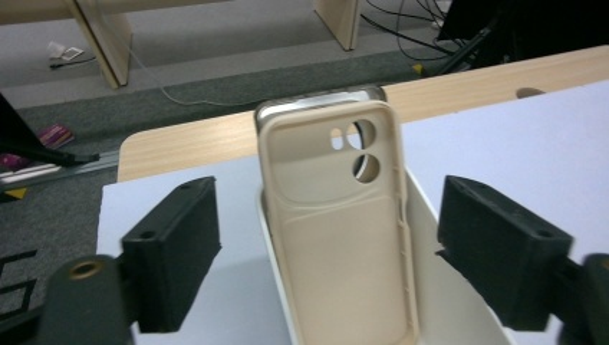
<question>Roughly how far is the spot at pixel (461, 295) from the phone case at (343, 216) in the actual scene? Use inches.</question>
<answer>2.9 in.</answer>
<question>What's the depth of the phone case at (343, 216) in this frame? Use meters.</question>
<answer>0.190 m.</answer>
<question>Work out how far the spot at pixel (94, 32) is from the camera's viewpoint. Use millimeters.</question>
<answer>1342 mm.</answer>
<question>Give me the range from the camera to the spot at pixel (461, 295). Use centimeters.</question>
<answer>16.1 cm.</answer>
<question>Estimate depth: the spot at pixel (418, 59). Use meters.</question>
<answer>1.705 m.</answer>
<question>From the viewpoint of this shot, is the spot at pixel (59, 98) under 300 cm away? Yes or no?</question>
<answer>Yes.</answer>
